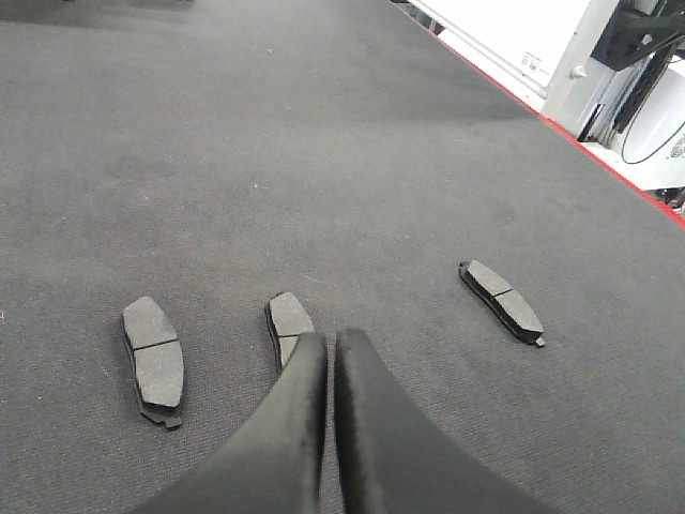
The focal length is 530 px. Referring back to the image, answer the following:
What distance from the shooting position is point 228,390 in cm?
38.8

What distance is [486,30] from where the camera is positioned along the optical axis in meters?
1.139

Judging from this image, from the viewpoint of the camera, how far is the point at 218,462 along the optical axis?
0.075 m

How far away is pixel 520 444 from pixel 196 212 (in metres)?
0.359

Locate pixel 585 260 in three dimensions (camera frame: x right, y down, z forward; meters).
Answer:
(0.307, 0.032, 0.638)

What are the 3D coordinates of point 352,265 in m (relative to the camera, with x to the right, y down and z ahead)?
(0.023, 0.031, 0.529)

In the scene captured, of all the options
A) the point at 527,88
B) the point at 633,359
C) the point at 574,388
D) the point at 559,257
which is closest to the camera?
the point at 574,388

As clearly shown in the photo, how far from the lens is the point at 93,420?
348mm

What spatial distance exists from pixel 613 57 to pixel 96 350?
3.289 ft

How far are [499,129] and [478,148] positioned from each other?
0.108 m

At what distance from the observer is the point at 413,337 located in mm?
472

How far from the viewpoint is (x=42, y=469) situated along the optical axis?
1.046 feet

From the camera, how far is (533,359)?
1.607 feet

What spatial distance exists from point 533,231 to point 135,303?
478 millimetres

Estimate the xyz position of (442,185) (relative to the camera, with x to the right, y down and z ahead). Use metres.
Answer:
(0.149, -0.063, 0.698)

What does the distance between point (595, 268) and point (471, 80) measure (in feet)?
1.774

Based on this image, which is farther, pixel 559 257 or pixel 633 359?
pixel 559 257

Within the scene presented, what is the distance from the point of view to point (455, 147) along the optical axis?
0.796m

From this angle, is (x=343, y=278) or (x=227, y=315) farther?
(x=343, y=278)

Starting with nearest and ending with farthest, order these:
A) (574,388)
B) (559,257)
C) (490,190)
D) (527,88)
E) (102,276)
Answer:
(102,276) < (574,388) < (559,257) < (490,190) < (527,88)

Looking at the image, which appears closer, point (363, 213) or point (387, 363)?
point (387, 363)

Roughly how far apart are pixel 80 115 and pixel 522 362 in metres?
0.548

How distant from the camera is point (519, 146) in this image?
0.855m
